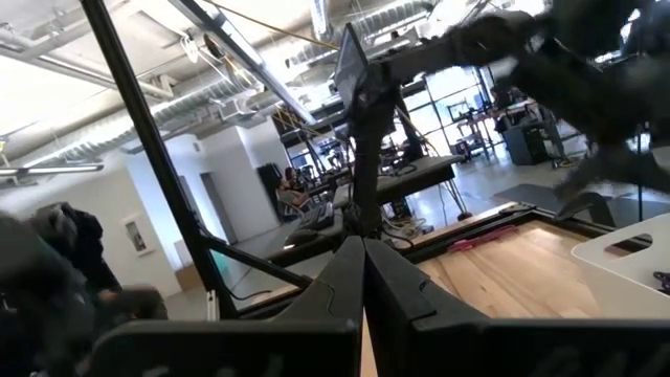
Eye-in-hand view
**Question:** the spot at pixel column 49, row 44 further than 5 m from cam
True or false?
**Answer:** false

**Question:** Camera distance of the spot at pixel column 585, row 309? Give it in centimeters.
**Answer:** 41.9

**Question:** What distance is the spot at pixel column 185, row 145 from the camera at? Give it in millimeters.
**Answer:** 5474

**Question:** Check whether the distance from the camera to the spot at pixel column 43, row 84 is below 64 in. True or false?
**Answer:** false

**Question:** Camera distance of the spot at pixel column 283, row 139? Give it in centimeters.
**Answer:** 551.9

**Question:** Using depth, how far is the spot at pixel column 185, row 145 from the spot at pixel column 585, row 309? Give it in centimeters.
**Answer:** 578.9

